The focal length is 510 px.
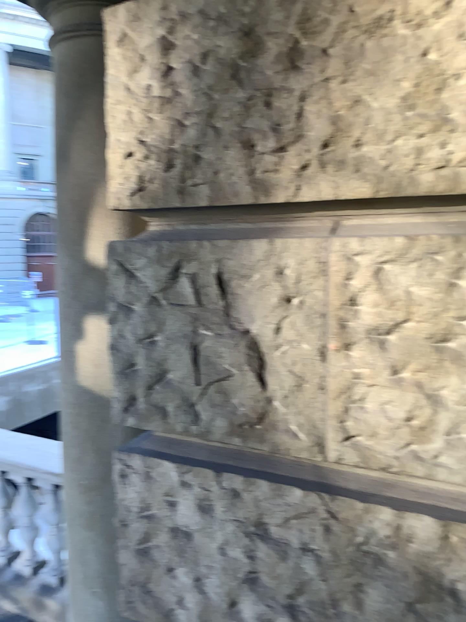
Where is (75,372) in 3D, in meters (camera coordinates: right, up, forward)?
(-0.55, -0.23, 1.79)

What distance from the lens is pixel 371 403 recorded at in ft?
3.19

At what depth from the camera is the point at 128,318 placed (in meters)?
1.19

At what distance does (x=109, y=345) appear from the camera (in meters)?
1.23

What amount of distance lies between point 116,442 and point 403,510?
107cm

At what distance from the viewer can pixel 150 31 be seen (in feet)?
3.62

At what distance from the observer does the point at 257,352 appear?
3.50 feet

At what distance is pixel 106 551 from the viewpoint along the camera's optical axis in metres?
1.84

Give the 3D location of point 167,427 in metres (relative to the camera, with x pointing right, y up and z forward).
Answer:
(-0.15, -0.28, 1.19)

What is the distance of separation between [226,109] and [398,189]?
1.26ft

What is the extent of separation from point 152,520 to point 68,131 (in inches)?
49.3

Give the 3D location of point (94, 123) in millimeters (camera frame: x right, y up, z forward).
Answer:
(-447, 585, 1673)

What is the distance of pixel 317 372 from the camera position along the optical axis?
3.31ft

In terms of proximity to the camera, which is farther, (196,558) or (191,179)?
(196,558)

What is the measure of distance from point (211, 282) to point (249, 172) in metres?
0.24

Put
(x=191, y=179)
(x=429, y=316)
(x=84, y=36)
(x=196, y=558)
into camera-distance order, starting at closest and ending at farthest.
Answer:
(x=429, y=316) → (x=191, y=179) → (x=196, y=558) → (x=84, y=36)

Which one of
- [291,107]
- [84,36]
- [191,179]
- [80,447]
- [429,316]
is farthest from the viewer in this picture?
[80,447]

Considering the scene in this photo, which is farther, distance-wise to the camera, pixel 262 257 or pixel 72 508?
pixel 72 508

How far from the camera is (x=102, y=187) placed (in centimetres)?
168

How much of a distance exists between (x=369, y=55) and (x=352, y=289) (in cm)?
42

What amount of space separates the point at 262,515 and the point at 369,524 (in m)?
0.23

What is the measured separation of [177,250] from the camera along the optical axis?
1123mm

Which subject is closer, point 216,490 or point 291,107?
point 291,107
